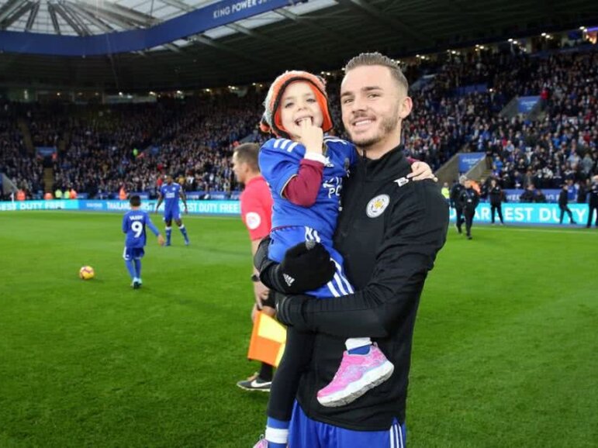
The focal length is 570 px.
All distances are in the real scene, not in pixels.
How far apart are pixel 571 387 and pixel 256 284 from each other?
120 inches

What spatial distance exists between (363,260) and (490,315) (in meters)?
6.35

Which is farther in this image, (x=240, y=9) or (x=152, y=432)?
(x=240, y=9)

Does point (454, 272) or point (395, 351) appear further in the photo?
point (454, 272)

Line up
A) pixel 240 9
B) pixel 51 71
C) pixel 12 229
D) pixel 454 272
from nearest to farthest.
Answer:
pixel 454 272 → pixel 12 229 → pixel 240 9 → pixel 51 71

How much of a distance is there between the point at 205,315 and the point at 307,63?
35.5 metres

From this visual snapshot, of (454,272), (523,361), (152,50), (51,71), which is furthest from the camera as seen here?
(51,71)

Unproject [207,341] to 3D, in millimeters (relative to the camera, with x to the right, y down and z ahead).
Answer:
(-1118, 1437, 6942)

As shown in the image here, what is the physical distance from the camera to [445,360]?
597 centimetres

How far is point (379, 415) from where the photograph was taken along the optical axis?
2065 mm

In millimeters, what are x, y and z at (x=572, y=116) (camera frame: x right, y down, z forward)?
(13139, -5169, 26961)

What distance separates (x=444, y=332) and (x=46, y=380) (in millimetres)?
4526

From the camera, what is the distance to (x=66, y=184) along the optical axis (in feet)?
159

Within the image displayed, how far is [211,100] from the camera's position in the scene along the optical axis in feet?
171

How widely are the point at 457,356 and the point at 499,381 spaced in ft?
2.55

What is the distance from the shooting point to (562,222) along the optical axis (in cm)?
2098

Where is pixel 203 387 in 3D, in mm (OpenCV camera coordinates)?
(-901, 1551, 5367)

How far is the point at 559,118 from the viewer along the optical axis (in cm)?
2705

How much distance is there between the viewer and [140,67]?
4718 centimetres

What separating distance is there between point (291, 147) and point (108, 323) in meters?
6.27

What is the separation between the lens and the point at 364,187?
7.28 feet

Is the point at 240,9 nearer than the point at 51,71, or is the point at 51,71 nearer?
the point at 240,9

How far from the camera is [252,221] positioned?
538cm
